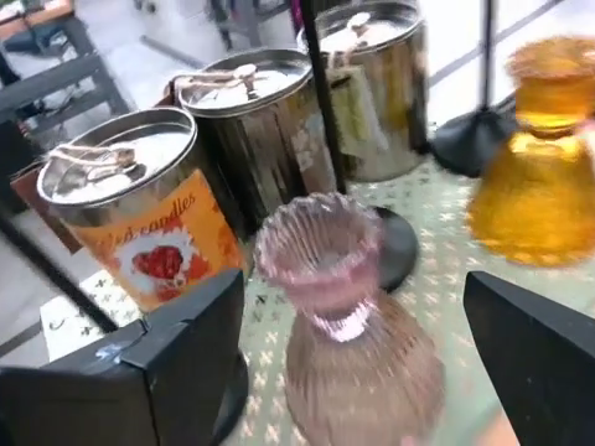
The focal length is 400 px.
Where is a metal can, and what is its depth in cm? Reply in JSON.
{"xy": [132, 185], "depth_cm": 16.7}
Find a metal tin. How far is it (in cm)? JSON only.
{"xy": [371, 31], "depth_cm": 24.4}
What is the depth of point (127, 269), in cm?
19.0
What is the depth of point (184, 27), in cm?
366.2
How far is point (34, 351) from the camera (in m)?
1.592
